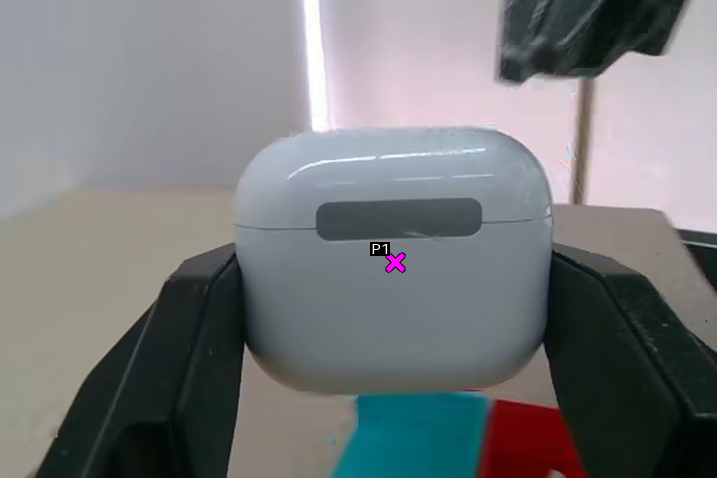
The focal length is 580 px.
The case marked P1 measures 4.8 centimetres across.
